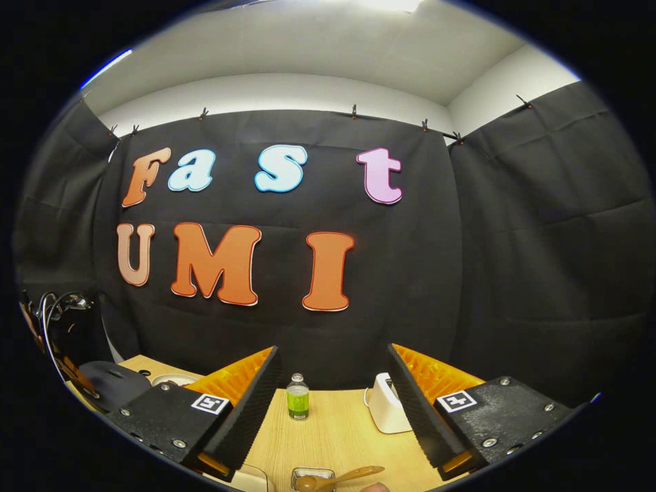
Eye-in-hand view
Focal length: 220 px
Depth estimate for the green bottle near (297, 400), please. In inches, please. 16.9 inches
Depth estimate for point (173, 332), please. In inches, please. 25.5 inches
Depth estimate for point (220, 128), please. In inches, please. 30.6 inches
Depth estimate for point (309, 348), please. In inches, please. 27.5 inches
